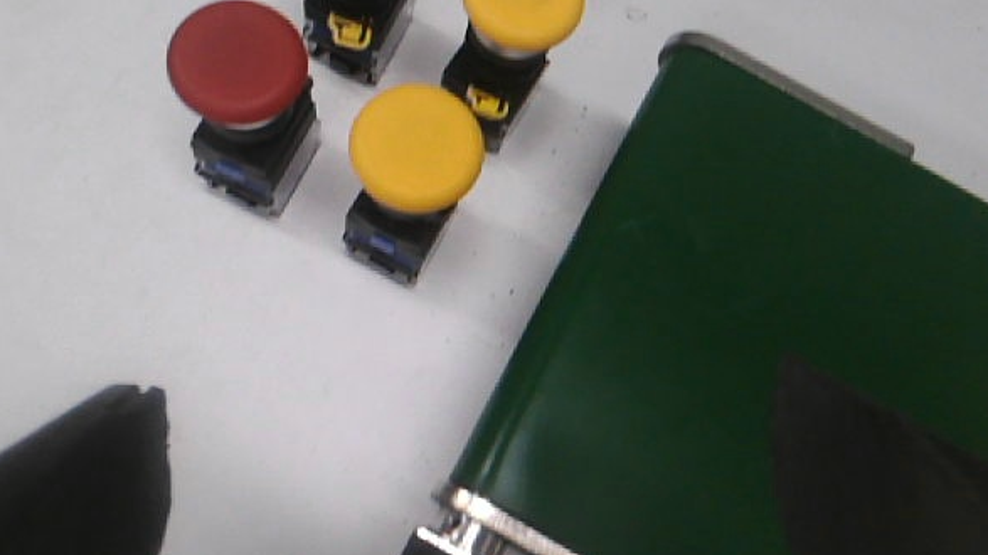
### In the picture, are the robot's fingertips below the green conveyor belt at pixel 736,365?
yes

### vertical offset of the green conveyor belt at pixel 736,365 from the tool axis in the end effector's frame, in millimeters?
down by 40mm

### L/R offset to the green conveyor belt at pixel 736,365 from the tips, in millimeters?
right by 76mm

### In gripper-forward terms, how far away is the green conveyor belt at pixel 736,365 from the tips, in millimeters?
about 107mm

